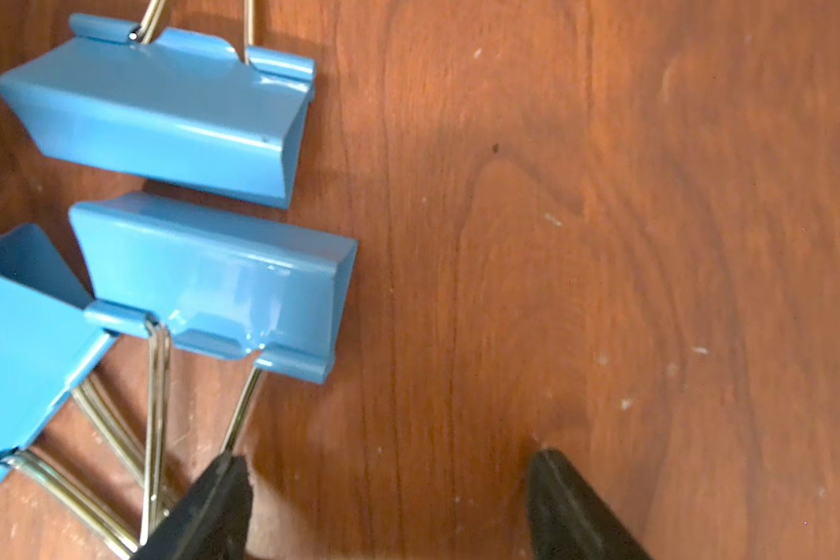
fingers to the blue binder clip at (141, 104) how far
83 millimetres.

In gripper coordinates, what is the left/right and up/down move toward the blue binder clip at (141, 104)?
46 millimetres to the left / 66 millimetres up.

